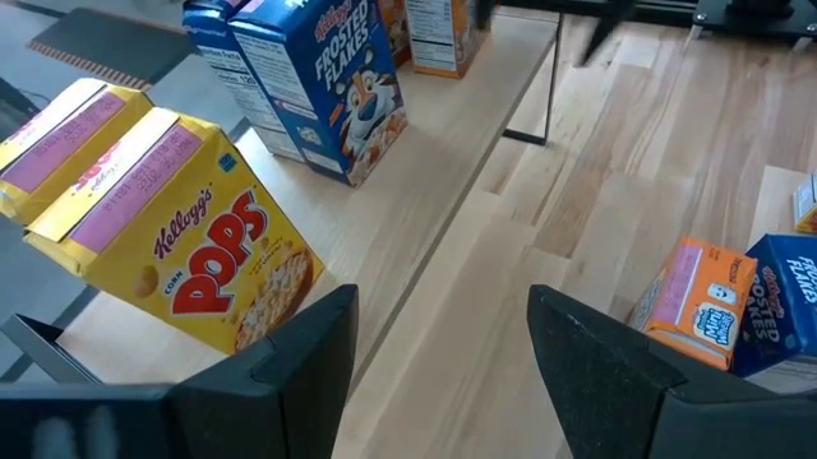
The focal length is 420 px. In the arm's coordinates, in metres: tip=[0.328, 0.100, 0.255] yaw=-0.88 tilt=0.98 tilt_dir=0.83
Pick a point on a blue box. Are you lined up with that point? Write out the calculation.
Blue box: pixel (313, 42)
Where the gripper would land if lowered vertically: (492, 450)
Gap right in the picture ~ -0.061 m
Gap up in the picture ~ 0.152 m
Picture right, in the arm's axes = (cos(yaw), sin(yaw)) = (cos(-0.88), sin(-0.88)) = (0.637, -0.771)
Picture up, in the arm's axes = (-sin(yaw), cos(yaw)) = (0.771, 0.637)
Move = gap right * picture right + gap up * picture up = -0.061 * (0.637, -0.771) + 0.152 * (0.771, 0.637) = (0.078, 0.144) m
Target = tip + move = (0.328, 0.100) + (0.078, 0.144) = (0.406, 0.244) m
Distance to move = sqrt(0.078**2 + 0.144**2) = 0.164 m
Lined up (within 0.02 m)? 0.164 >= 0.02, so no
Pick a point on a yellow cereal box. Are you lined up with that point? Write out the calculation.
Yellow cereal box: pixel (169, 227)
Where the gripper would land if lowered vertically: (492, 450)
Gap right in the picture ~ -0.107 m
Gap up in the picture ~ 0.046 m
Picture right, in the arm's axes = (cos(yaw), sin(yaw)) = (cos(-0.88), sin(-0.88)) = (0.637, -0.771)
Picture up, in the arm's axes = (-sin(yaw), cos(yaw)) = (0.771, 0.637)
Move = gap right * picture right + gap up * picture up = -0.107 * (0.637, -0.771) + 0.046 * (0.771, 0.637) = (-0.033, 0.112) m
Target = tip + move = (0.328, 0.100) + (-0.033, 0.112) = (0.295, 0.212) m
Distance to move = sqrt((-0.033)**2 + 0.112**2) = 0.117 m
Lined up (within 0.02 m)? 0.117 >= 0.02, so no
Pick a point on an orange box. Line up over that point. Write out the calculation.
Orange box: pixel (687, 314)
Where the gripper would land if lowered vertically: (492, 450)
Gap right in the picture ~ 0.116 m
Gap up in the picture ~ 0.047 m
Picture right, in the arm's axes = (cos(yaw), sin(yaw)) = (cos(-0.88), sin(-0.88)) = (0.637, -0.771)
Picture up, in the arm's axes = (-sin(yaw), cos(yaw)) = (0.771, 0.637)
Move = gap right * picture right + gap up * picture up = 0.116 * (0.637, -0.771) + 0.047 * (0.771, 0.637) = (0.110, -0.059) m
Target = tip + move = (0.328, 0.100) + (0.110, -0.059) = (0.438, 0.041) m
Distance to move = sqrt(0.110**2 + (-0.059)**2) = 0.125 m
Already lined up (within 0.02 m)? 0.125 >= 0.02, so no
